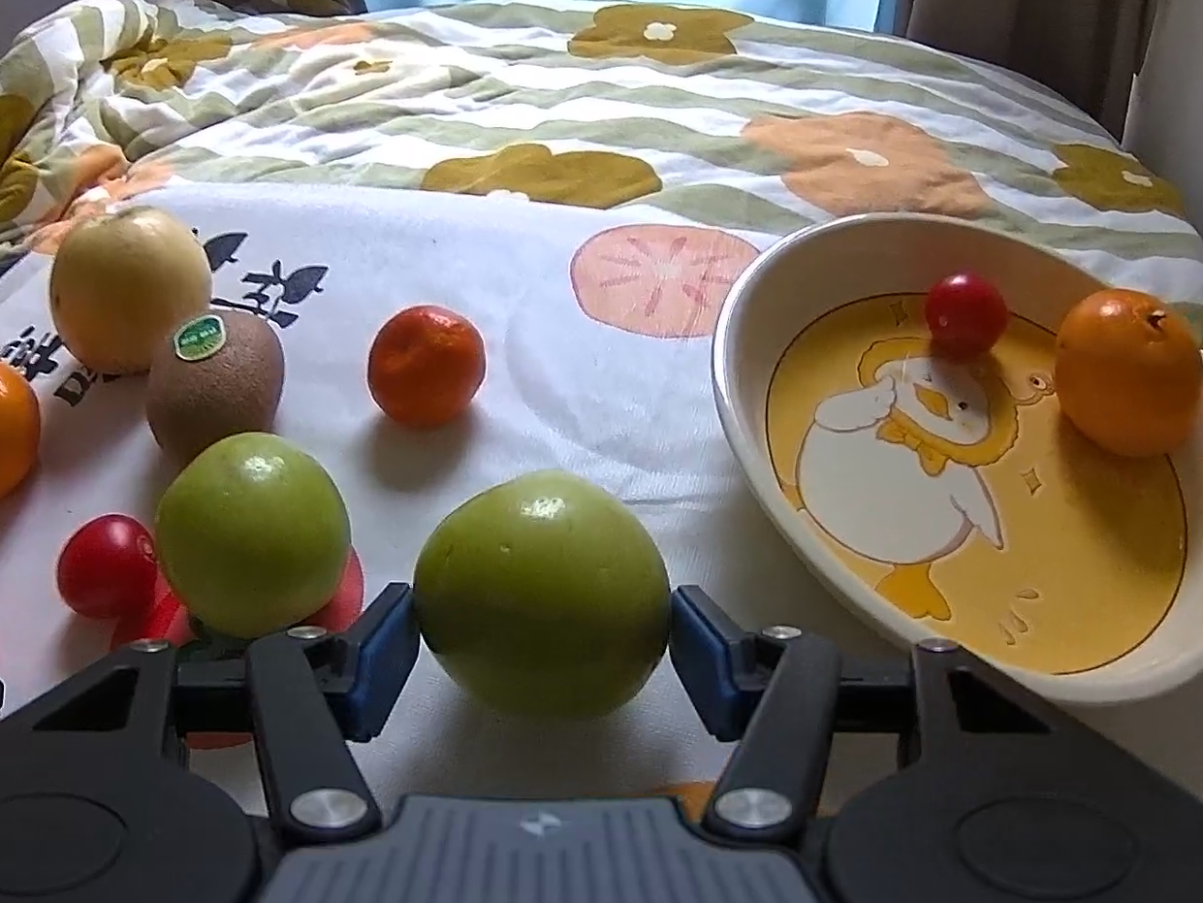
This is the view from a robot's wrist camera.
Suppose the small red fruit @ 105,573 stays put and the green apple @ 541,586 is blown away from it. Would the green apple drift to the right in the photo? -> yes
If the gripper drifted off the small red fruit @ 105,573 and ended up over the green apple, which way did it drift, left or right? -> right
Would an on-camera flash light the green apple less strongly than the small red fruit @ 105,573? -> no
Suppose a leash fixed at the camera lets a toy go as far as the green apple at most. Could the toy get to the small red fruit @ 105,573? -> no
